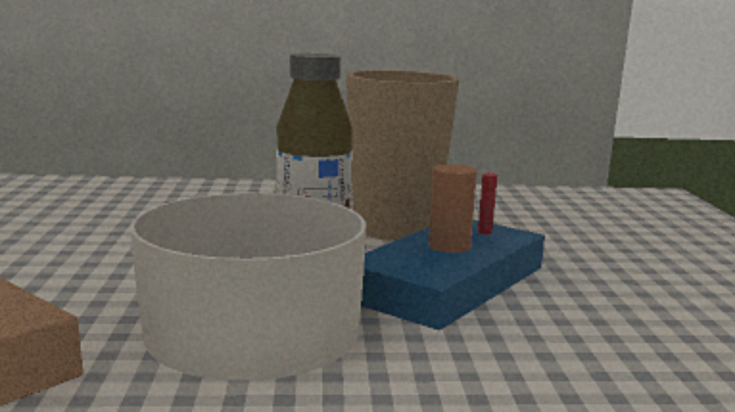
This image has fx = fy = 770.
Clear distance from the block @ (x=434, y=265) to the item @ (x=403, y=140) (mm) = 25mm
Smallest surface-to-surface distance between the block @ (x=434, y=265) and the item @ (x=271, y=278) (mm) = 8mm
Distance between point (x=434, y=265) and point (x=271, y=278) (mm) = 136mm
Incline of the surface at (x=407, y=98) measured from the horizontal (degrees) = 86°
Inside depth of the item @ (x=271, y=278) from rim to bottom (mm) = 59mm
